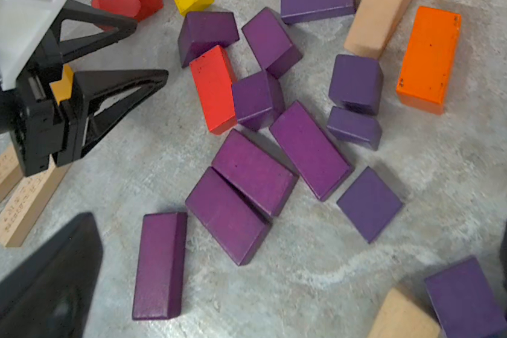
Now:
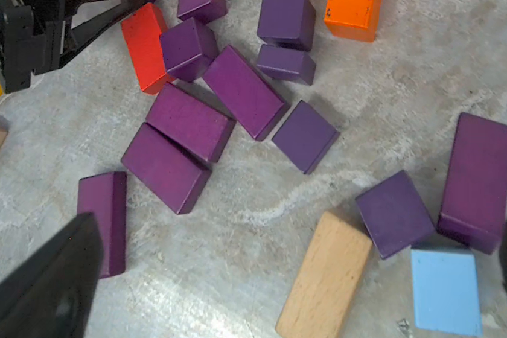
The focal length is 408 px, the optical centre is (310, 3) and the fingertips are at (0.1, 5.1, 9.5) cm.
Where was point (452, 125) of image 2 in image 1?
out of view
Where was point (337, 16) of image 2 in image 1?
[410, 87]
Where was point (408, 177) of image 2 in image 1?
[478, 263]
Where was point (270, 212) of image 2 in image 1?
[330, 276]
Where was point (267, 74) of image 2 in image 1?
[334, 135]
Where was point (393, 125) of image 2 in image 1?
[460, 204]
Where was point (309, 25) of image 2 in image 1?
[378, 90]
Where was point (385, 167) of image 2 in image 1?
[450, 247]
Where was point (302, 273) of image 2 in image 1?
out of view
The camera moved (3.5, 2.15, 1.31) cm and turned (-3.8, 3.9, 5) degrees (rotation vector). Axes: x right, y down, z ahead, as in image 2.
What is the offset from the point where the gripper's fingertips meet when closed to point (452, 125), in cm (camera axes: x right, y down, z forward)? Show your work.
In image 1: out of view, so can't triangulate
Depth ≈ 25.8 cm
Right of the camera ≈ 9.1 cm
Down from the camera ≈ 7.2 cm
From the fingertips = (right, down, depth) − fingertips = (9.1, 7.2, 25.8) − (0.1, 5.1, 9.5) = (9.0, 2.1, 16.3) cm
Is that point where the fingertips would close? no
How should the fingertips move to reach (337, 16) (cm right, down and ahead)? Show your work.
In image 1: (410, 87)
Lens distortion: small
Without the rotation = (410, 87) rotated by (3.8, -3.9, -5) degrees = (386, 51)
Disparity in x = 386 − 337 = 49 px
Pixels from centre = 386 − 310 = 76 px
Depth = (focal length × move right − pixels from centre × move ahead) ÷ disparity = (408 × 3.5 − 76 × 1.31) ÷ 49 = (1428 − 99.56) ÷ 49 = 1328.44 ÷ 49 = 27.1 cm
Right of the camera = (x − centre x) × depth ÷ focal length = (337 − 310) × 27.1 ÷ 408 = 1.8 cm
Down from the camera = (y − centre y) × depth ÷ focal length = (16 − 3) × 27.1 ÷ 408 = 0.9 cm
From the fingertips = (right, down, depth) − fingertips = (1.8, 0.9, 27.1) − (0.1, 5.1, 9.5) = (1.7, -4.2, 17.6) cm
Is that point where the fingertips would close? no
